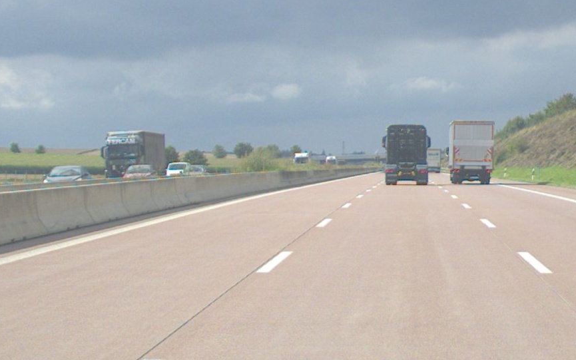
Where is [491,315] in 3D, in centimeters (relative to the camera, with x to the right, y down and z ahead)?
(187, 124, 2096)

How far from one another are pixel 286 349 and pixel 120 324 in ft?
9.01

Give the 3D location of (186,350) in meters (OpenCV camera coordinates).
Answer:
(-0.76, 1.27, 17.20)

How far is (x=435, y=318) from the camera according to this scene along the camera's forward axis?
67.4 ft

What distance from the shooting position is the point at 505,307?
2201 cm

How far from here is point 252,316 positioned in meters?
20.7

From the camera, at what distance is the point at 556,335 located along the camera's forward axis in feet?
61.0

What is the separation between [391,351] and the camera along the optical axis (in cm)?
1709

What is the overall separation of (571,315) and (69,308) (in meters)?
4.72

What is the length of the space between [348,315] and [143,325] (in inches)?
85.5

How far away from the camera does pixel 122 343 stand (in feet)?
58.8

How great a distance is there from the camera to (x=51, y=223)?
39.6 m

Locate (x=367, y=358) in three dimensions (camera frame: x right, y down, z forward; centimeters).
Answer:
(58, 130, 1671)

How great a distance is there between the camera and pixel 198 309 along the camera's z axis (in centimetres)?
2157

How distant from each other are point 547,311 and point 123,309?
3.99 meters

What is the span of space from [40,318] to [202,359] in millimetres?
4224

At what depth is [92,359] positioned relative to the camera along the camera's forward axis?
16.5 metres
